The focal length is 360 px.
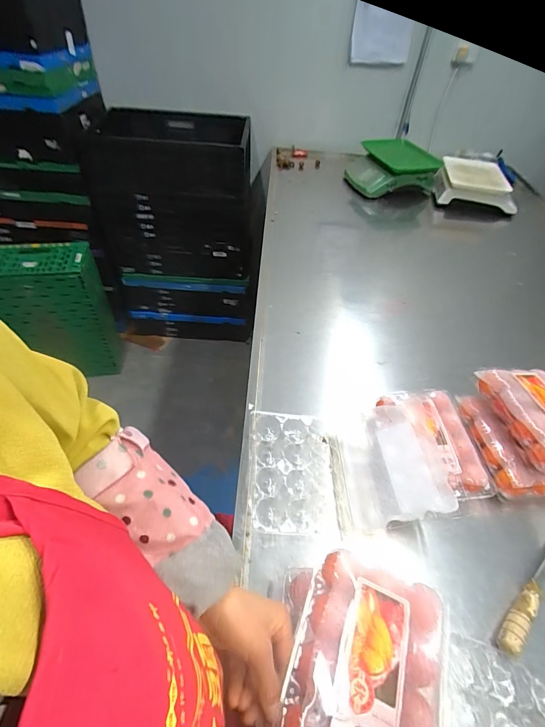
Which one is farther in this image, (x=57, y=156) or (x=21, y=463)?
(x=57, y=156)

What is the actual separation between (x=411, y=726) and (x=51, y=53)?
161.4 centimetres

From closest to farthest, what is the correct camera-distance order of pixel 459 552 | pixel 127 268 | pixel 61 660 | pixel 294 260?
pixel 61 660, pixel 459 552, pixel 294 260, pixel 127 268

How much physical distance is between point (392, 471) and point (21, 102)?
4.789 feet

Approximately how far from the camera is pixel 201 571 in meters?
0.332

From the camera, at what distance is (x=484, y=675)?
1.392 ft

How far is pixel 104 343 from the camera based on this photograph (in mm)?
1542

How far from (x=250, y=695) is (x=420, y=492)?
12.46 inches

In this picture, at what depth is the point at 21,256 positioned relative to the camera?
4.372 ft

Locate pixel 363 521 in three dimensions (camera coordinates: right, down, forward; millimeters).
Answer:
(131, 227, 513)

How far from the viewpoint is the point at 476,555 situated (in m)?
0.524

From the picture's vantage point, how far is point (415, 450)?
55.4 cm

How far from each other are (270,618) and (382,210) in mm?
1335

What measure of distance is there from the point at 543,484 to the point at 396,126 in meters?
1.698

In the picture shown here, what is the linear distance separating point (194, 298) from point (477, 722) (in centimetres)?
163.9

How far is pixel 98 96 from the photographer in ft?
4.077

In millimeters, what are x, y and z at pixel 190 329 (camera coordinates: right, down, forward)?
(-433, -177, 1878)

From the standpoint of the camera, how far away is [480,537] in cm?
54.3

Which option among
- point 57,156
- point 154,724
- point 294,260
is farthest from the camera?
point 57,156

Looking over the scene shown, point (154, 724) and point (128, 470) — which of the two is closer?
point (154, 724)

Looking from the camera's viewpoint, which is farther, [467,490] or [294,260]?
[294,260]

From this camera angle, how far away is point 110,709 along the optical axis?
0.469 ft

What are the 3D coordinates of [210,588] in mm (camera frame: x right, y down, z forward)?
(-57, 208, 330)
